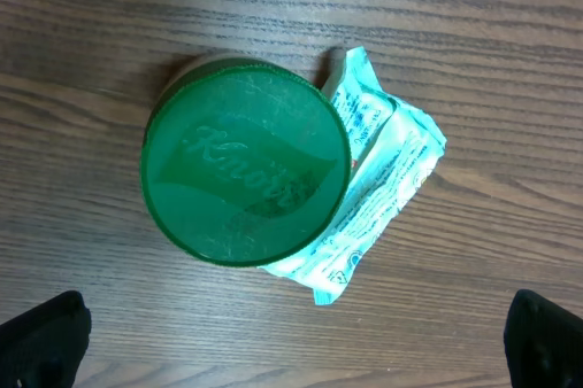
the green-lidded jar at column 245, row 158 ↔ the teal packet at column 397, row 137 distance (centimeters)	9.3
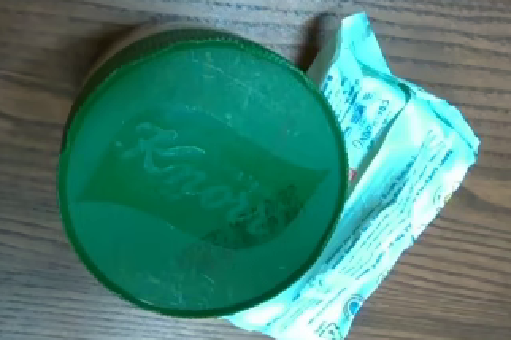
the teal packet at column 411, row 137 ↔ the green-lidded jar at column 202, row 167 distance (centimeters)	9.2
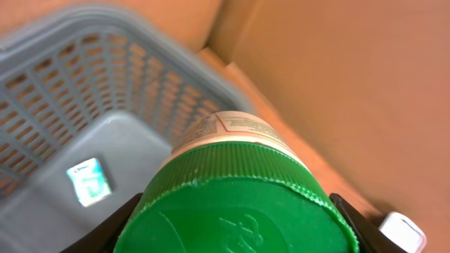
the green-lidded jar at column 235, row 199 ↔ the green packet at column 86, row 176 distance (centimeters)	44.1
